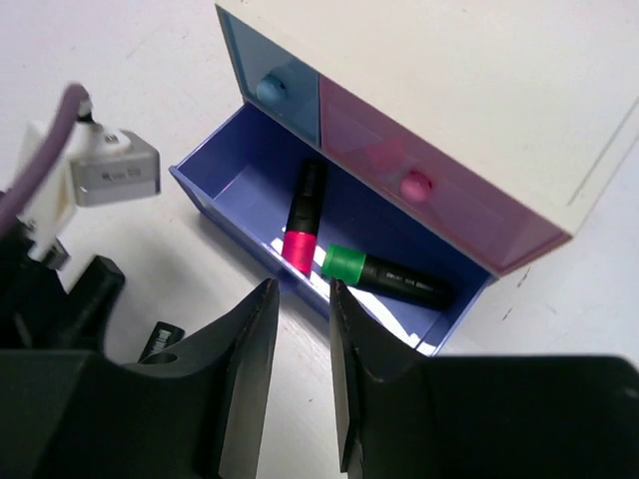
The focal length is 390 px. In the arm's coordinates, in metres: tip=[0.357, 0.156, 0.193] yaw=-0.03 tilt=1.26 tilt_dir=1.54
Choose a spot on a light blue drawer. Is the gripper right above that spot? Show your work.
Light blue drawer: at (281, 84)
Going straight down, the gripper lands at: (308, 346)
Offset right in the image: about -0.019 m
Offset up in the image: about 0.146 m
Image right, in the arm's axes = (cos(yaw), sin(yaw)) = (cos(-0.03), sin(-0.03)) = (1.000, -0.030)
Image up, in the arm's axes = (-sin(yaw), cos(yaw)) = (0.030, 1.000)
Move = offset right * image right + offset up * image up = -0.019 * (1.000, -0.030) + 0.146 * (0.030, 1.000) = (-0.015, 0.147) m
Goal = tip + move = (0.357, 0.156) + (-0.015, 0.147) = (0.342, 0.303) m
Length of the move = sqrt((-0.015)^2 + 0.147^2) = 0.148 m
Lined up (within 0.02 m)? 0.148 >= 0.02, so no
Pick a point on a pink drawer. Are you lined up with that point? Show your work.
Pink drawer: at (460, 207)
Going straight down, the gripper lands at: (308, 346)
Offset right in the image: about 0.086 m
Offset up in the image: about 0.063 m
Image right, in the arm's axes = (cos(yaw), sin(yaw)) = (cos(-0.03), sin(-0.03)) = (1.000, -0.030)
Image up, in the arm's axes = (-sin(yaw), cos(yaw)) = (0.030, 1.000)
Move = offset right * image right + offset up * image up = 0.086 * (1.000, -0.030) + 0.063 * (0.030, 1.000) = (0.088, 0.060) m
Goal = tip + move = (0.357, 0.156) + (0.088, 0.060) = (0.445, 0.216) m
Length of the move = sqrt(0.088^2 + 0.060^2) = 0.107 m
Lined up (within 0.02 m)? 0.107 >= 0.02, so no
